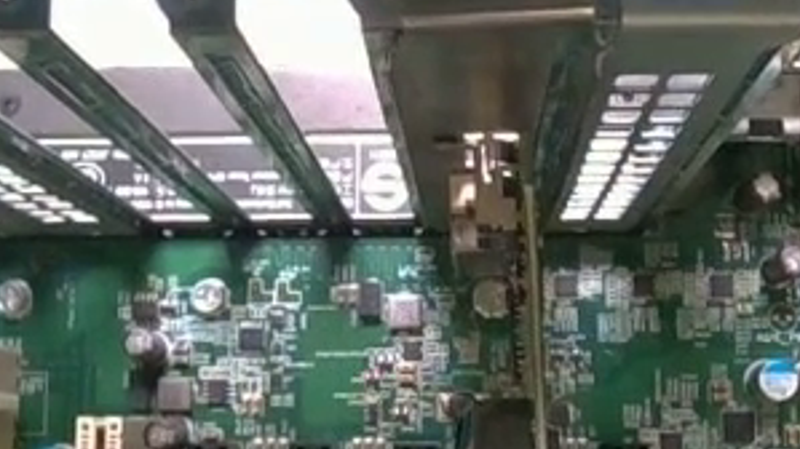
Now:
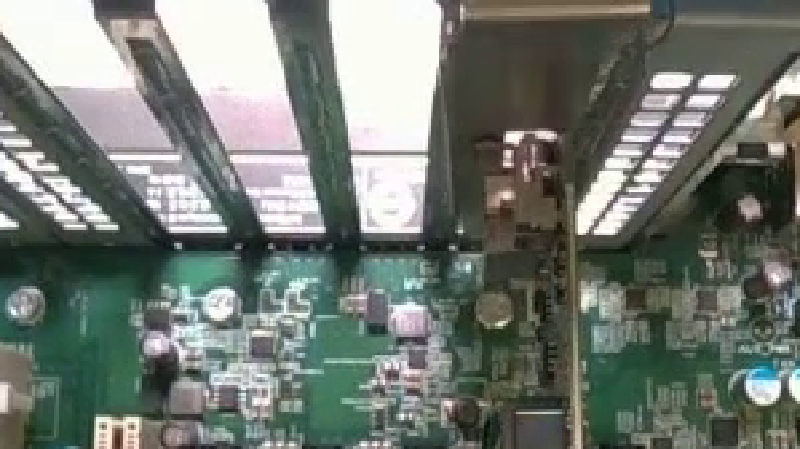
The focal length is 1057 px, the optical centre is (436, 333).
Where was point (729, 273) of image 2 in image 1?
[746, 256]
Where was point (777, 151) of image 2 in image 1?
[793, 127]
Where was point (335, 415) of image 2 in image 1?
[327, 410]
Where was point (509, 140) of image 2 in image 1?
[468, 140]
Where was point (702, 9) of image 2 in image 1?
[654, 8]
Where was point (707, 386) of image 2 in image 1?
[721, 378]
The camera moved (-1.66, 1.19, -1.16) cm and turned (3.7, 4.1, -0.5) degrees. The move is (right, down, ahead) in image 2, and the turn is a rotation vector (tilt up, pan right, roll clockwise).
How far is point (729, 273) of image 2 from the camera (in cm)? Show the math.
Match in image 1: (746, 256)
Lens distortion: small
Corrected for the turn = (746, 256) rotated by (-3.7, -4.1, 0.5) degrees = (665, 328)
Parallax in x = 665 - 729 = -64 px
Pixels from centre = 665 - 436 = 229 px
Depth = (focal length × move right - pixels from centre × move ahead) / parallax = (1057 × (-1.66) - 229 × (-1.16)) / (-64) = (-1754.62 - (-265.64)) / (-64) = -1488.98 / (-64) = 23.3 cm
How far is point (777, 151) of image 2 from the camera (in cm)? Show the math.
Match in image 1: (793, 127)
Lens distortion: small
Corrected for the turn = (793, 127) rotated by (-3.7, -4.1, 0.5) degrees = (709, 203)
Parallax in x = 709 - 777 = -68 px
Pixels from centre = 709 - 436 = 273 px
Depth = (focal length × move right - pixels from centre × move ahead) / parallax = (1057 × (-1.66) - 273 × (-1.16)) / (-68) = (-1754.62 - (-316.68)) / (-68) = -1437.94 / (-68) = 21.1 cm
